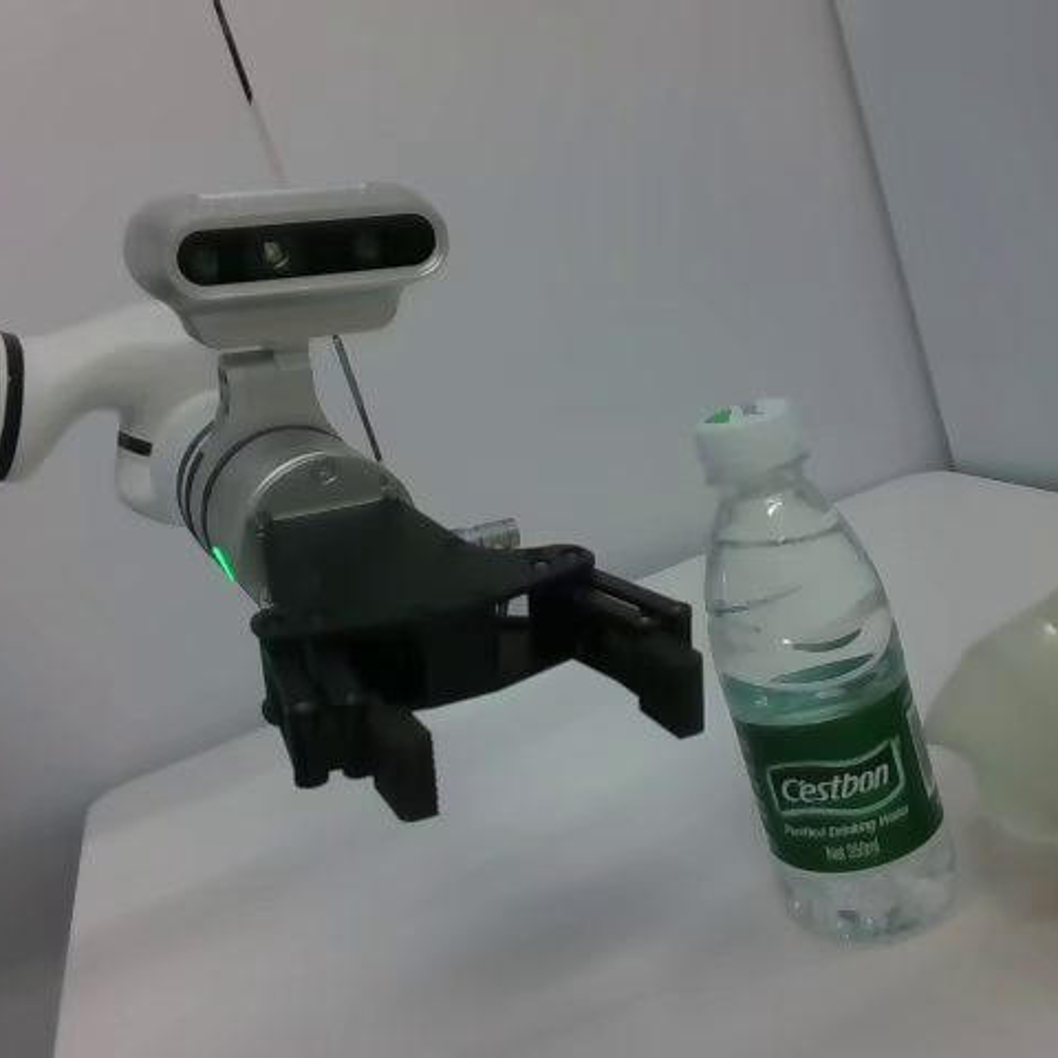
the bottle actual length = 17.7 centimetres
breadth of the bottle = 5.7 centimetres
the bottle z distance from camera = 41.2 centimetres
